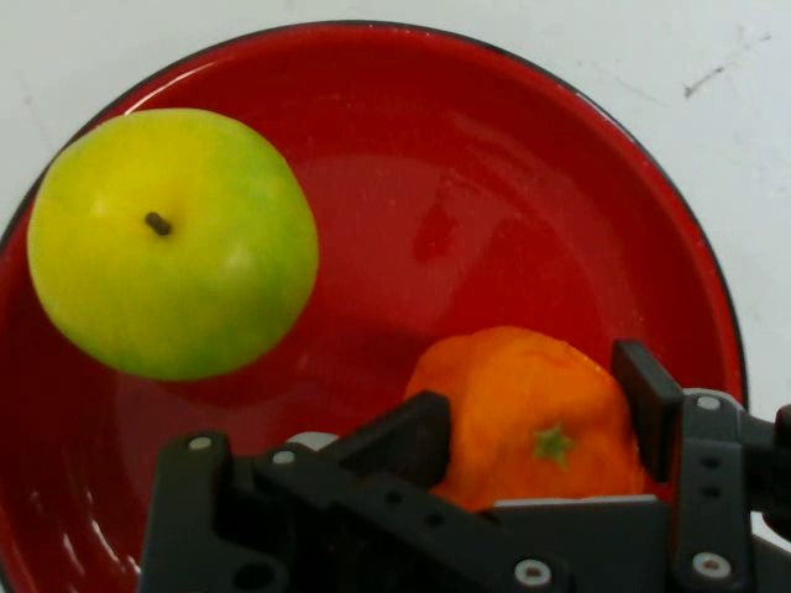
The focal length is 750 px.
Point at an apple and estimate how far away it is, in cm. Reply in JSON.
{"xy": [171, 240], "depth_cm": 18.7}
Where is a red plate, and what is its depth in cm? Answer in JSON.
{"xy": [494, 161], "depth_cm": 26.0}
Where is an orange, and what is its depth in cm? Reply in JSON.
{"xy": [545, 383], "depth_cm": 17.0}
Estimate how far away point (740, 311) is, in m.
0.264
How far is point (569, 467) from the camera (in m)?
0.164
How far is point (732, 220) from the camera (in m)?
0.273
